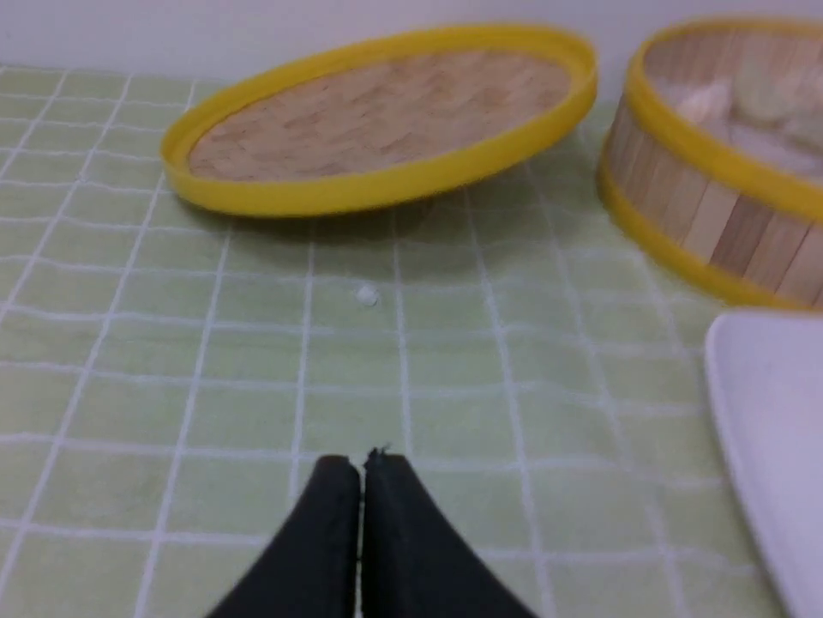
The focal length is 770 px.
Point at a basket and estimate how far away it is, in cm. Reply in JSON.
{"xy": [390, 118], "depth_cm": 51.4}
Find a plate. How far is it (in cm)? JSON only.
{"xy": [798, 366], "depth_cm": 37.3}
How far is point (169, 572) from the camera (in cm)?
27.4
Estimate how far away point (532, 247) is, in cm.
44.9
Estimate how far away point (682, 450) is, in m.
0.34
